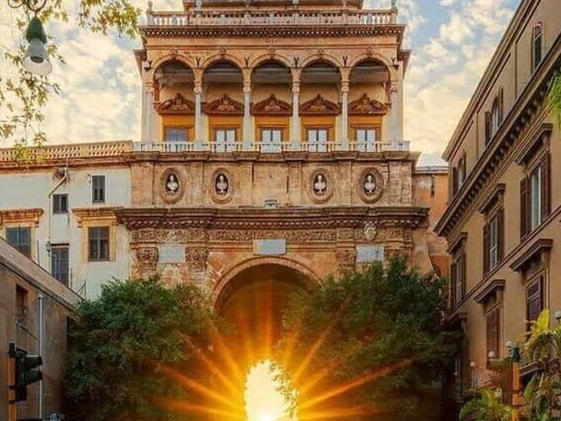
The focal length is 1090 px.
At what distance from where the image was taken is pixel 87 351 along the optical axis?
3618 cm

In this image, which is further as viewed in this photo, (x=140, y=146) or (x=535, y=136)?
(x=140, y=146)

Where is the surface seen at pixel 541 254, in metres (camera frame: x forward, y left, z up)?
(24.67, -5.89, -0.99)

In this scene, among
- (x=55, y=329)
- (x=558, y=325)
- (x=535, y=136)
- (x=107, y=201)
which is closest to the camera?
(x=558, y=325)

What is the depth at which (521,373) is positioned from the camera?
25818 mm

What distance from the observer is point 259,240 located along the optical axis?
158ft

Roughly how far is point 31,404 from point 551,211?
15.3 m

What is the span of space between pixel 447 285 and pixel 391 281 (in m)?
2.62

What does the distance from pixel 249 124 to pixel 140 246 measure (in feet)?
25.0

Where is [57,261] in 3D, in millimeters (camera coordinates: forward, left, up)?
(47770, 9787, -2224)

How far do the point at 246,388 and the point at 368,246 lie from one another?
9518 millimetres

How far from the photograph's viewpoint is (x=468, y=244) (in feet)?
120

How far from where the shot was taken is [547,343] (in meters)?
21.1

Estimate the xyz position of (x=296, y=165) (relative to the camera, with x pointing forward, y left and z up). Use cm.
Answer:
(4842, -71, 199)

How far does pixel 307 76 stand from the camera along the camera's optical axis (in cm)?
5150

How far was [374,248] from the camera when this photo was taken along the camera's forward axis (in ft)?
156

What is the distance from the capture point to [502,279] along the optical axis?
29327 millimetres

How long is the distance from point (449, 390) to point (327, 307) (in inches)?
216

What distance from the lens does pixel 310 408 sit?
1578 inches

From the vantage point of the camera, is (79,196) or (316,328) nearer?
(316,328)

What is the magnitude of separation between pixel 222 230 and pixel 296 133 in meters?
5.65

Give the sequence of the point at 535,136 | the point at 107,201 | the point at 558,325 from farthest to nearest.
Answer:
the point at 107,201 > the point at 535,136 > the point at 558,325

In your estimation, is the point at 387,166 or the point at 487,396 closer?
the point at 487,396
